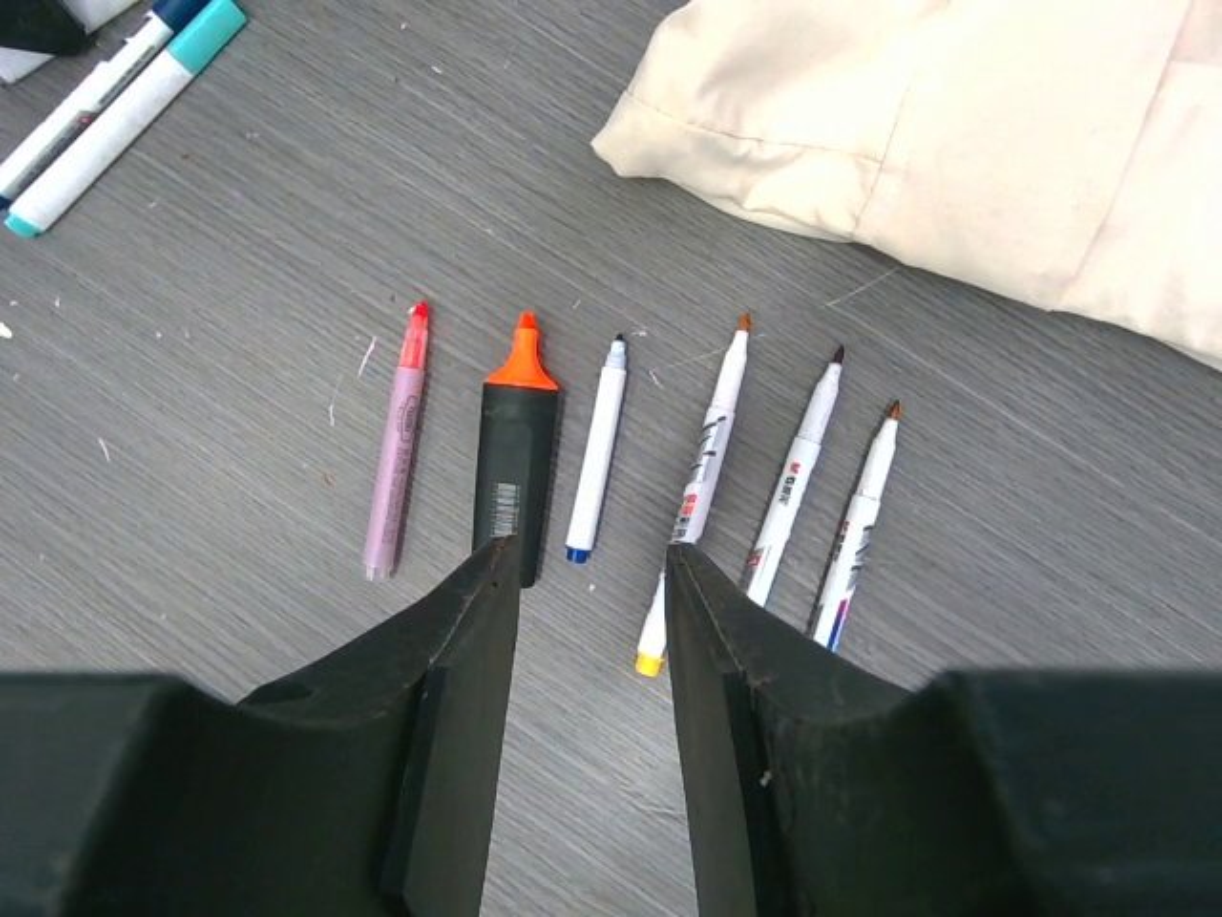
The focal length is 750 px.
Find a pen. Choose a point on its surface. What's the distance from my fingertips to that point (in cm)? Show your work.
Where the fingertips would meet: at (589, 557), depth ≈ 14.9 cm
Pen: at (409, 377), depth ≈ 27.5 cm
Ahead = object depth - fingertip depth = 27.5 - 14.9 = 12.6 cm
Right of the fingertips ≈ -6.8 cm
Down from the fingertips ≈ -5.1 cm
Distance = √(ahead² + right² + down²) = √(12.6² + (-6.8)² + (-5.1)²) = 15.2 cm
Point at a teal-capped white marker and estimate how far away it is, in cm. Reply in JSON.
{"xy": [193, 48], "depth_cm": 28.3}
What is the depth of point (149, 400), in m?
0.294
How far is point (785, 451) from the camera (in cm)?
27.5
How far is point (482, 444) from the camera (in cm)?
27.1
